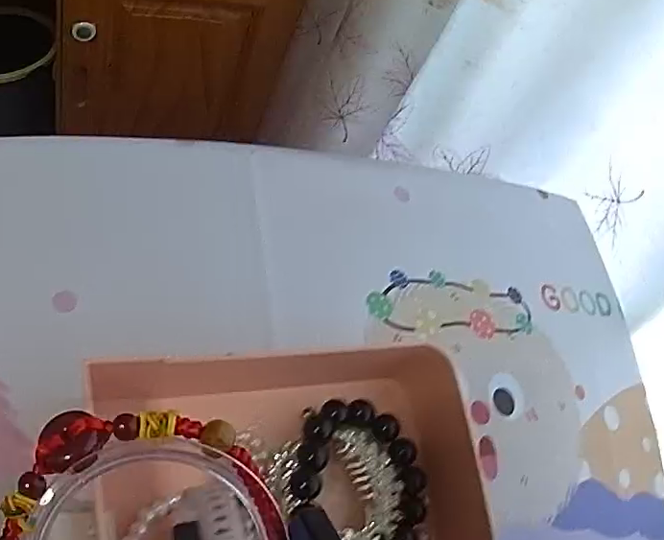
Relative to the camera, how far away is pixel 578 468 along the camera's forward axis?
1.161 feet

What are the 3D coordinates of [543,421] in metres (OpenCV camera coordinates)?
(0.143, 0.090, 0.360)

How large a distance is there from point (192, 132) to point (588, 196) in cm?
69.2

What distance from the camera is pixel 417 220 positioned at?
1.318ft

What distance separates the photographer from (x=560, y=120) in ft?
1.723

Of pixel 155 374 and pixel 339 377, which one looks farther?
pixel 339 377

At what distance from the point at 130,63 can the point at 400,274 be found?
0.639 m

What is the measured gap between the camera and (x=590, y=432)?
0.374m

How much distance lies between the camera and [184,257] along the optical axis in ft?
1.035

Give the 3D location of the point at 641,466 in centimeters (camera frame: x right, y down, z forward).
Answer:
(24.3, 12.9, 38.2)

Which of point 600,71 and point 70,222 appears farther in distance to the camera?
point 600,71

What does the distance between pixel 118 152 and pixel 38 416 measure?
0.171 meters

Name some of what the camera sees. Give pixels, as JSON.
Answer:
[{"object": "black bead bracelet", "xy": [362, 425]}]

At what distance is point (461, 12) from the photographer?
1.599 feet

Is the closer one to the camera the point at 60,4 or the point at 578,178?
the point at 578,178

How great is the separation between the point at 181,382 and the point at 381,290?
5.77 inches

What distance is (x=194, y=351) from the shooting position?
289mm

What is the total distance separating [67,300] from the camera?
0.276 meters
